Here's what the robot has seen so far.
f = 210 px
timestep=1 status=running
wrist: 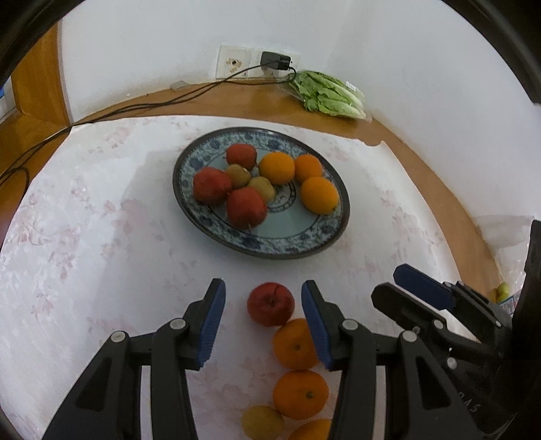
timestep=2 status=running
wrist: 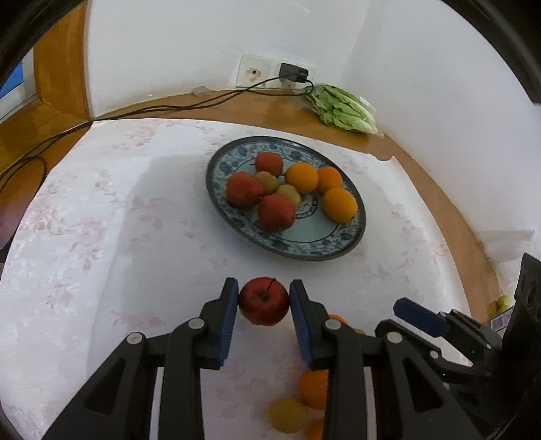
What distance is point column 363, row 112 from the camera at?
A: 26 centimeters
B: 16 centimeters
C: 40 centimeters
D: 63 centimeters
C: 40 centimeters
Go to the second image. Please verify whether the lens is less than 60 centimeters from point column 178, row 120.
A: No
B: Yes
B: Yes
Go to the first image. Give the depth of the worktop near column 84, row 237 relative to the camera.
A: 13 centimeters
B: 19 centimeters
A: 13 centimeters
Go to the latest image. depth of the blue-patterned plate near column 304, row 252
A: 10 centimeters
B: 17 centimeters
B: 17 centimeters
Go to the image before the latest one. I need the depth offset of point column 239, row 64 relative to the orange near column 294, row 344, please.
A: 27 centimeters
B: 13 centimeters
A: 27 centimeters
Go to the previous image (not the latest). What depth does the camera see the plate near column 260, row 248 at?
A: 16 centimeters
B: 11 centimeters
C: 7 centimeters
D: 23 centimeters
A: 16 centimeters
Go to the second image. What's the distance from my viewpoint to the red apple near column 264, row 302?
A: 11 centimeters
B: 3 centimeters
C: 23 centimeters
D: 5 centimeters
A: 11 centimeters
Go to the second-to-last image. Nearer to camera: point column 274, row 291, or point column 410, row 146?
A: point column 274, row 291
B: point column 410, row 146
A: point column 274, row 291
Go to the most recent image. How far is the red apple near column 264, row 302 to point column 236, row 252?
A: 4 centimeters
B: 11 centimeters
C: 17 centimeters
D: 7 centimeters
D: 7 centimeters
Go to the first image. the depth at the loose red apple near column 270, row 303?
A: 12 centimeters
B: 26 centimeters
A: 12 centimeters
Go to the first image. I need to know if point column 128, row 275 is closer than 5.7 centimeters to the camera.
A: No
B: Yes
A: No
